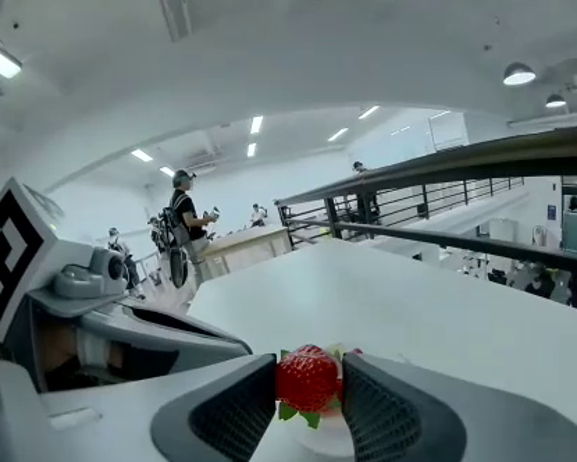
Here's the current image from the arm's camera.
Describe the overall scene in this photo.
A gripper is positioned over a white tabletop in a bright, white-walled indoor space, with a red strawberry-like item between its jaws. A dark railing runs along the right side, overlooking a lower area. Several people stand in the background, including one wearing a cap and a backpack.
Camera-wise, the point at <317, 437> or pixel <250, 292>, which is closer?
The point at <317, 437>.
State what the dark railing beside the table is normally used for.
It keeps people from falling over the edge to the level below.
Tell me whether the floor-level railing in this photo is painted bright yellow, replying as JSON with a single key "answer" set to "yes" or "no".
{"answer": "no"}
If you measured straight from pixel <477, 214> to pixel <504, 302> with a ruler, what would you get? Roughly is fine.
Around 5.3 meters.
